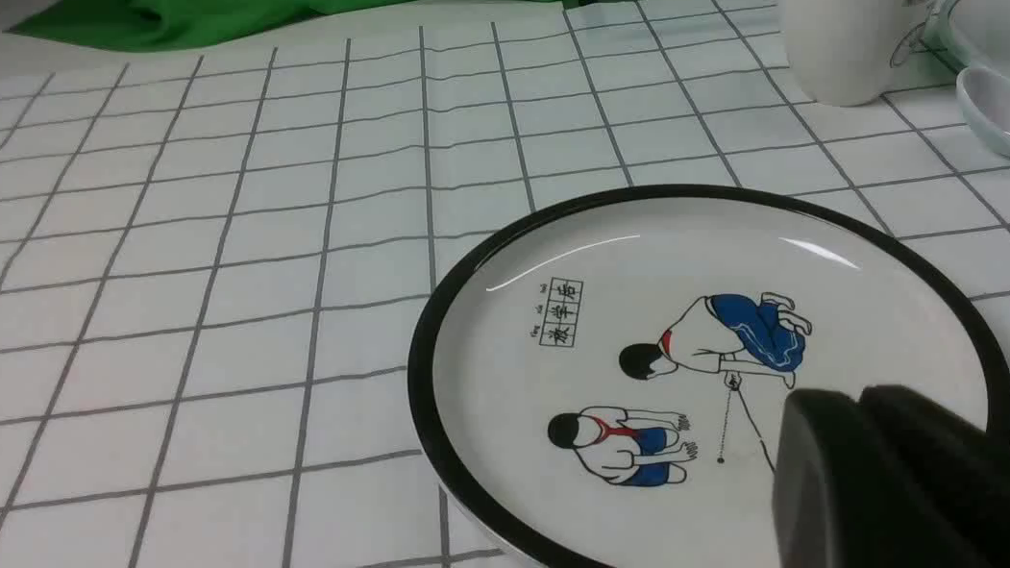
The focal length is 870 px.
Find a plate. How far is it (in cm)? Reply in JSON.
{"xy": [627, 329], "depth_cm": 32.9}
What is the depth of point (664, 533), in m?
0.26
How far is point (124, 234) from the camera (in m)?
0.42
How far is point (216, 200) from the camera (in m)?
0.44
